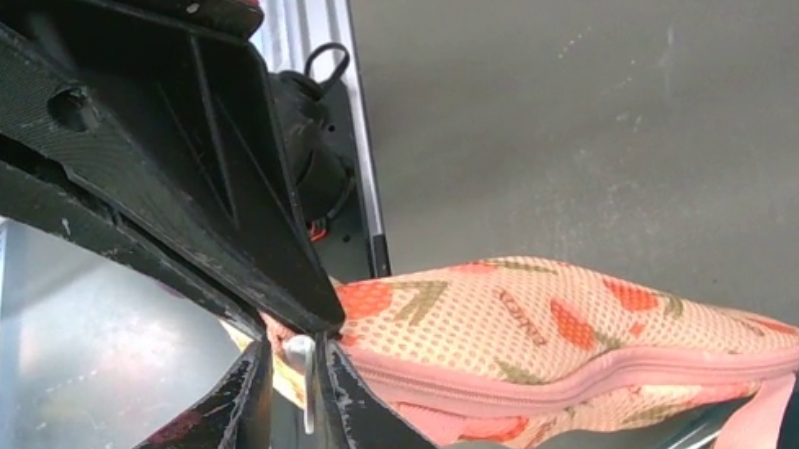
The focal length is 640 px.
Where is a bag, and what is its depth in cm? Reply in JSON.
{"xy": [513, 351], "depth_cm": 17.8}
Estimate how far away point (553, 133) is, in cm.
43.8
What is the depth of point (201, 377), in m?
0.54
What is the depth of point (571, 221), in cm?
41.6
